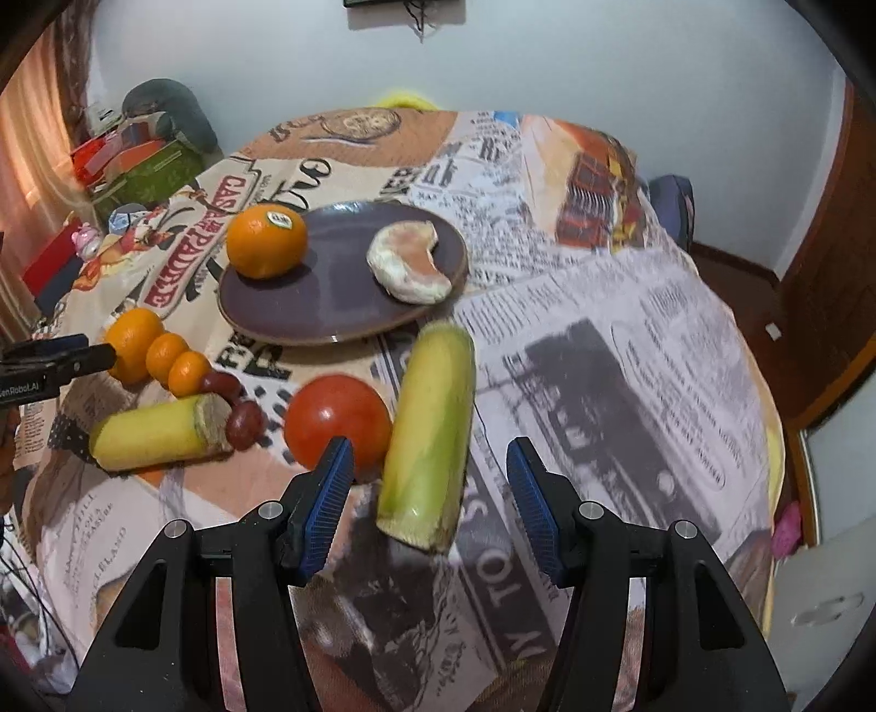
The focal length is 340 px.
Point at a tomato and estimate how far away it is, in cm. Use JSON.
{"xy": [335, 404], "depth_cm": 13.8}
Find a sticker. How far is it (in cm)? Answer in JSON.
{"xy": [278, 218], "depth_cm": 21.5}
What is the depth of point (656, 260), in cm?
25.9
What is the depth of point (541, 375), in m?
0.19
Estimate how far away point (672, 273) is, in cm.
24.6
